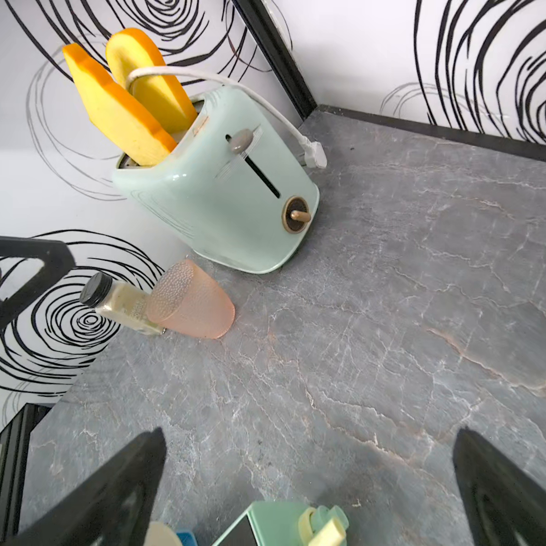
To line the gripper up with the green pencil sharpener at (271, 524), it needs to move 2.3 cm left.
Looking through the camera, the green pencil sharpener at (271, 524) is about 17.9 cm away.
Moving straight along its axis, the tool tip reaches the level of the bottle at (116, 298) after 27.2 cm.
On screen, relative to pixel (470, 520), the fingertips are higher.
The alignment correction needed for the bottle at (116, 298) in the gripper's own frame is 25.1 cm left and 11.6 cm down.
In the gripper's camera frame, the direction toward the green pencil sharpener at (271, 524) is down.
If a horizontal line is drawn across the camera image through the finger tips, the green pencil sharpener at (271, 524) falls below it.
